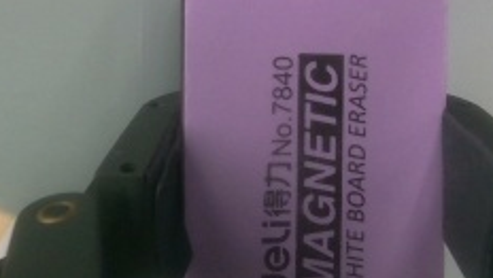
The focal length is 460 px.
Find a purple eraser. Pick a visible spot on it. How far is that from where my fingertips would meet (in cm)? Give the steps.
Where the fingertips would meet: pixel (300, 128), depth ≈ 11.4 cm
Purple eraser: pixel (315, 62), depth ≈ 8.7 cm
Ahead = object depth - fingertip depth = 8.7 - 11.4 = -2.7 cm
Right of the fingertips ≈ 0.1 cm
Down from the fingertips ≈ -1.4 cm
Straight-line distance = √(ahead² + right² + down²) = √((-2.7)² + 0.1² + (-1.4)²) = 3.0 cm
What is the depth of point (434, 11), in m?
0.090
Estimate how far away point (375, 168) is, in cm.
8.7
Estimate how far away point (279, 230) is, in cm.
8.5
